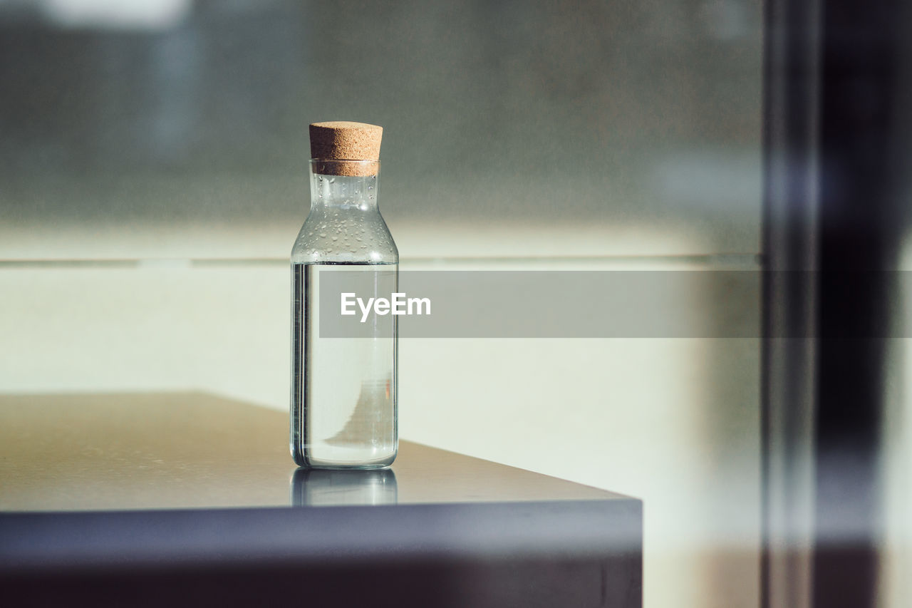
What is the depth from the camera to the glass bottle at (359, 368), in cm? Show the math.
Opposite edges: (344, 175), (344, 468)
Physical span across the view ≈ 22.8 cm
Span in pixels = 468 - 175 = 293 px
Focal length ≈ 2510 px
Depth = focal length · physical span / span in pixels = 2510 · 22.8 / 293 = 195.3 cm
